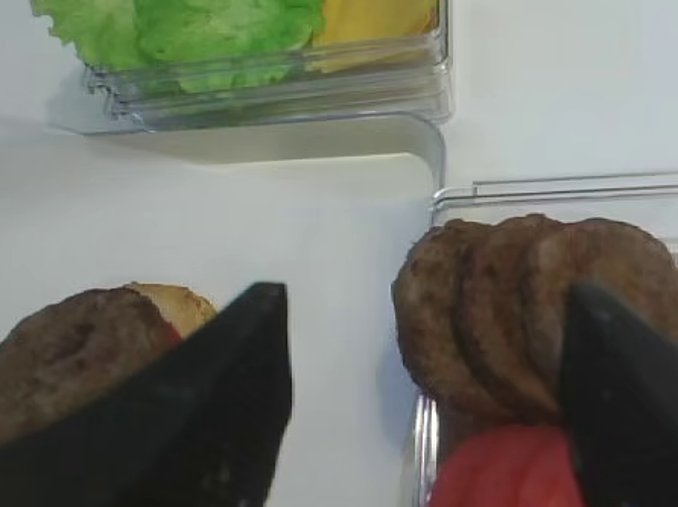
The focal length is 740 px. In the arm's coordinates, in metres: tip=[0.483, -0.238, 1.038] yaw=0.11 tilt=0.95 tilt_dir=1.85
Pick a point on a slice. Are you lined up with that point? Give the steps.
Slice: at (490, 333)
Where the gripper would land, going straight down: (535, 503)
Gap right in the image ~ -0.012 m
Gap up in the image ~ 0.059 m
Image right, in the arm's axes = (cos(yaw), sin(yaw)) = (cos(0.11), sin(0.11)) = (0.994, 0.110)
Image up, in the arm's axes = (-sin(yaw), cos(yaw)) = (-0.110, 0.994)
Move = gap right * image right + gap up * image up = -0.012 * (0.994, 0.110) + 0.059 * (-0.110, 0.994) = (-0.018, 0.057) m
New position = tip + move = (0.483, -0.238) + (-0.018, 0.057) = (0.465, -0.181) m
Distance to move = sqrt((-0.018)**2 + 0.057**2) = 0.060 m
Lined up (within 0.02 m)? 0.060 >= 0.02, so no
